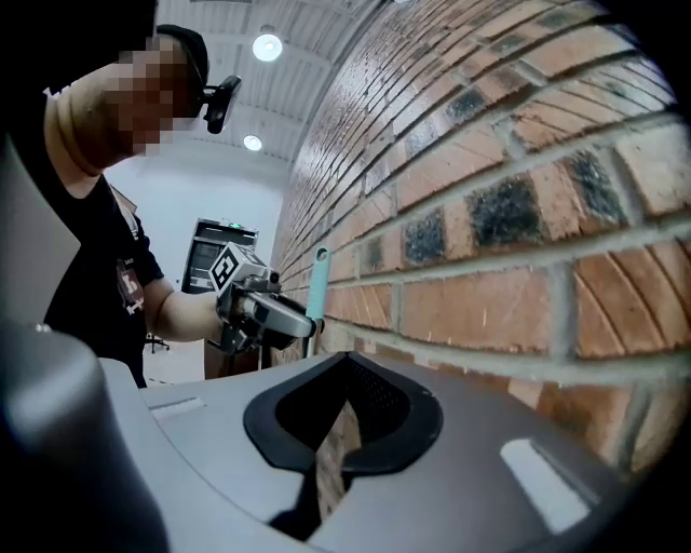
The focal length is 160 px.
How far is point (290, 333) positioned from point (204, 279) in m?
5.175

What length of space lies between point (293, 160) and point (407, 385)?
6.110m

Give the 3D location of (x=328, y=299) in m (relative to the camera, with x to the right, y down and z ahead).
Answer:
(-0.034, 0.045, 0.287)

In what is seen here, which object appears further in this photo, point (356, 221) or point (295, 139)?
point (295, 139)

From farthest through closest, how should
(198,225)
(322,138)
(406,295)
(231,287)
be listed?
(198,225) > (322,138) > (231,287) > (406,295)

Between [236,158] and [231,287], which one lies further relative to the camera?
[236,158]

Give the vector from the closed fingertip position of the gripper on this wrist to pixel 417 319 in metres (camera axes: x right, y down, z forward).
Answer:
(0.064, -0.016, 0.019)

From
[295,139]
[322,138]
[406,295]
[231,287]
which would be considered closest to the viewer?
[406,295]

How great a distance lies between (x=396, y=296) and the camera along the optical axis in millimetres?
150

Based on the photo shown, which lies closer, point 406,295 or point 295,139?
point 406,295

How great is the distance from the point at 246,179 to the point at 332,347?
19.718 ft

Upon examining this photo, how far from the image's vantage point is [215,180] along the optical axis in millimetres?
3774

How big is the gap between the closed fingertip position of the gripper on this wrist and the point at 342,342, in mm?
125

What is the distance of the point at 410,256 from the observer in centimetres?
14.2

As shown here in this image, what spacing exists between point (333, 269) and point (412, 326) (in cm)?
19.0

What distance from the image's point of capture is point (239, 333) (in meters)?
0.215

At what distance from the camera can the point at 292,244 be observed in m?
0.820

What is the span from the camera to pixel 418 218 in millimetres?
139

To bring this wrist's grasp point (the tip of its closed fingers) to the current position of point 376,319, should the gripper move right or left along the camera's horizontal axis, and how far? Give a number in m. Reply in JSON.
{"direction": "right", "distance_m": 0.037}

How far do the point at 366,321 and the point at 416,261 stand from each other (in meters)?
0.089

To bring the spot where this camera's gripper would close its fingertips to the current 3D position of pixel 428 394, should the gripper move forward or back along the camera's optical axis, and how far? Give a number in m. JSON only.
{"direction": "back", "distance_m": 0.054}

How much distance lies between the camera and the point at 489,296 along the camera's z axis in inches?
3.16

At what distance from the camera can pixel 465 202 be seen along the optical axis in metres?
0.099

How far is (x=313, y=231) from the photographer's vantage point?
0.465m

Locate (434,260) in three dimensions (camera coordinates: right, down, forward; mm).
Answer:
(68, -11, 120)

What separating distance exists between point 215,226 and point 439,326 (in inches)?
218.23

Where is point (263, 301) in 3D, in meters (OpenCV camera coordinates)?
(-0.113, 0.037, 0.204)
